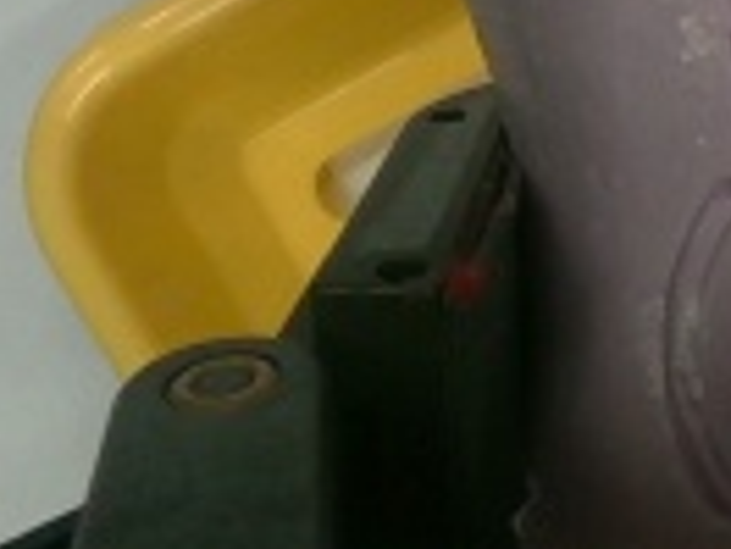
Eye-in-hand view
need distance pixel column 274, row 524 to the yellow soap dish @ column 191, row 146
10.8 centimeters
Compare the depth of pixel column 146, row 451 and the yellow soap dish @ column 191, row 146; which is closer to the camera?
pixel column 146, row 451
Length of the straight line joining pixel column 146, row 451 and pixel column 639, row 19?
3.8 centimeters
